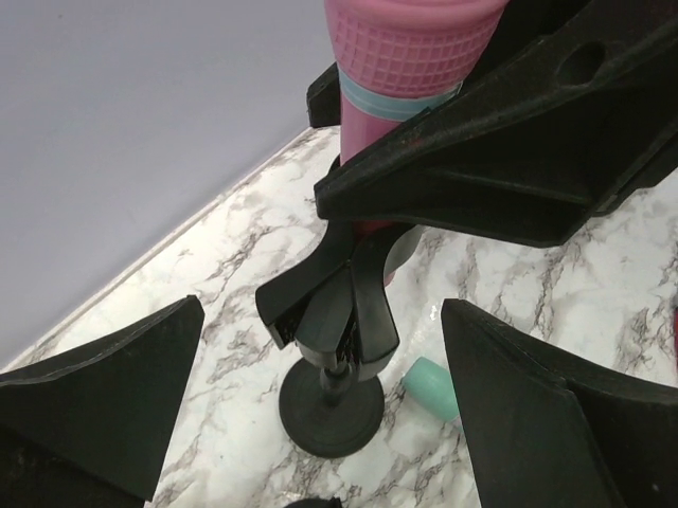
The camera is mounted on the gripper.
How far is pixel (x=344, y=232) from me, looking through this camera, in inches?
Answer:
That's 6.1 inches.
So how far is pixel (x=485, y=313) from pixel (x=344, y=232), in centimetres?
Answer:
Somewhere around 5.8 centimetres.
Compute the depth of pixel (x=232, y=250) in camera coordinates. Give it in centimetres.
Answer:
Somewhere near 51.9 centimetres.
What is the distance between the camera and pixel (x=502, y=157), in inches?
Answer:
The depth is 4.4 inches.
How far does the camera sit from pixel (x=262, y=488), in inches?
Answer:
Maybe 15.7 inches.
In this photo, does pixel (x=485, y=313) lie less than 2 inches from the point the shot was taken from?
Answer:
no
